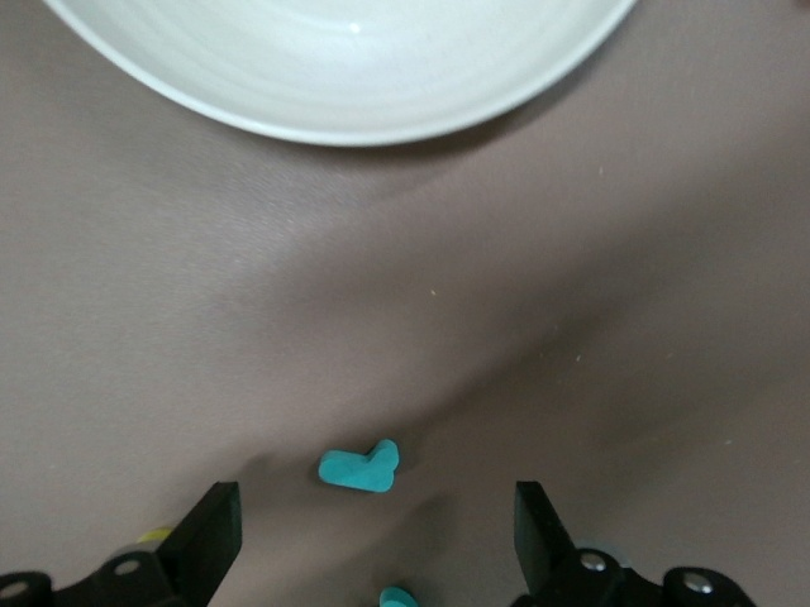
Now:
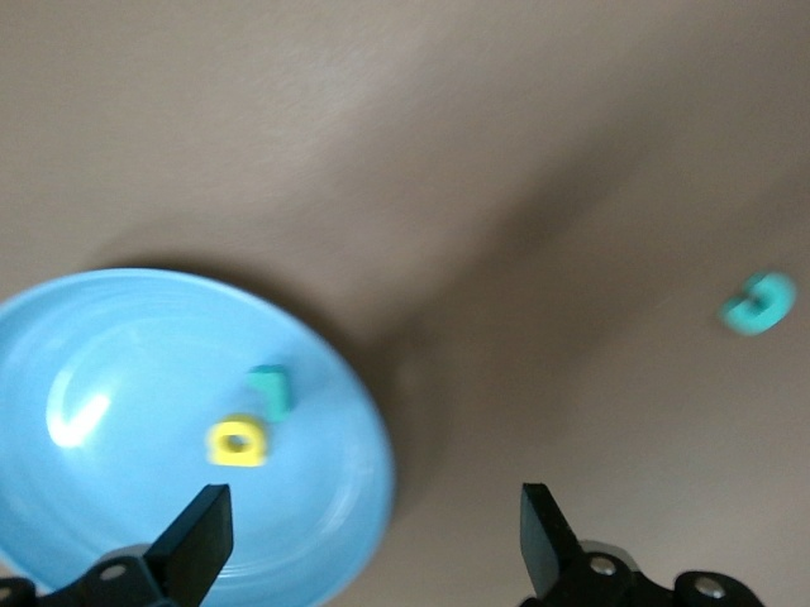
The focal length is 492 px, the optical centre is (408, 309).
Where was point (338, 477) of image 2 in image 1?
out of view
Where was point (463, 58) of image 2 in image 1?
[42, 299]
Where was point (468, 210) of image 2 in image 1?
[36, 470]
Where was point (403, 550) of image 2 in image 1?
out of view
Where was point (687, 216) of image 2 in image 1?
[312, 511]
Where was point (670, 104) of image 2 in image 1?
[289, 384]
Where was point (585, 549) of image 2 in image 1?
on the gripper
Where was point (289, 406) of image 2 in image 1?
out of view
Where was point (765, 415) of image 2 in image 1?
out of view
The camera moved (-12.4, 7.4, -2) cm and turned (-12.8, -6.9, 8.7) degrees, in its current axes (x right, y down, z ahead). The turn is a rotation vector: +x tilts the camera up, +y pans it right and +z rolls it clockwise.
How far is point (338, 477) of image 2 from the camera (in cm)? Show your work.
In image 1: out of view, so can't triangulate
Estimated depth ≈ 23.5 cm
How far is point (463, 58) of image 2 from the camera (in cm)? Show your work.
In image 1: (42, 299)
Lens distortion: small
Without the rotation = (42, 299) rotated by (12.8, 6.9, -8.7) degrees = (116, 241)
Shift in x = 116 − 463 = -347 px
Pixels from centre = 116 − 408 = -292 px
Depth = (focal length × move right − pixels from centre × move ahead) ÷ shift = (492 × (-12.4) − (-292) × (-2)) ÷ (-347) = (-6100.8 − 584) ÷ (-347) = -6684.8 ÷ (-347) = 19.3 cm
